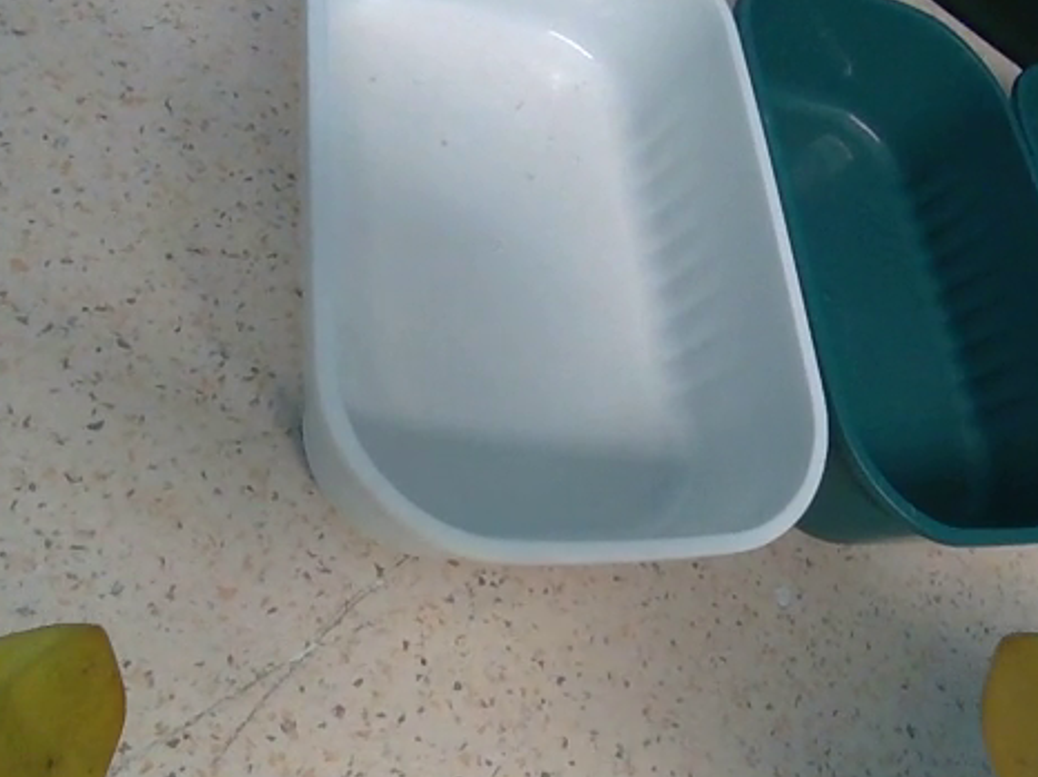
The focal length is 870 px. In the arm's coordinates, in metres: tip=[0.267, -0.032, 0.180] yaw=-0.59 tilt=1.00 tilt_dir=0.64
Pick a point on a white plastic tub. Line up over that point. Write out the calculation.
White plastic tub: pixel (564, 372)
Where the gripper would land: (251, 728)
Error right in the picture: about 0.091 m
Error up in the picture: about 0.122 m
Picture right, in the arm's axes = (cos(yaw), sin(yaw)) = (cos(-0.59), sin(-0.59)) = (0.831, -0.556)
Picture up, in the arm's axes = (-sin(yaw), cos(yaw)) = (0.556, 0.831)
Move = error right * picture right + error up * picture up = 0.091 * (0.831, -0.556) + 0.122 * (0.556, 0.831) = (0.143, 0.051) m
Goal = tip + move = (0.267, -0.032) + (0.143, 0.051) = (0.410, 0.019) m
Length of the move = sqrt(0.143^2 + 0.051^2) = 0.152 m
Lined up to begin with (within 0.02 m)? 0.152 >= 0.02, so no
